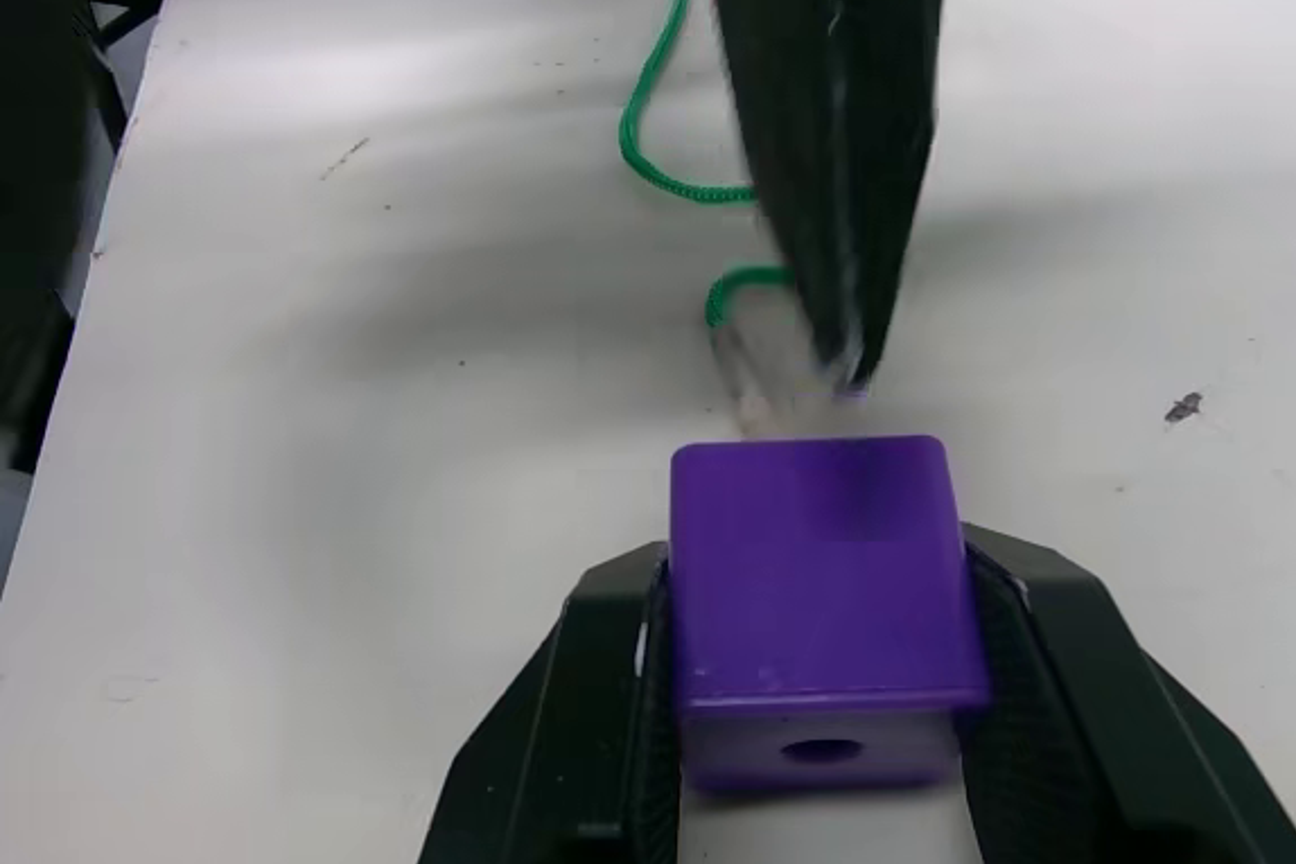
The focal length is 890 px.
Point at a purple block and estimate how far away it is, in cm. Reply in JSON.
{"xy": [825, 630], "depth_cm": 7.9}
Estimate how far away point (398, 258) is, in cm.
15.3
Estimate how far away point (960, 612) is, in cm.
8.0
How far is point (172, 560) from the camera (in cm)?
12.1
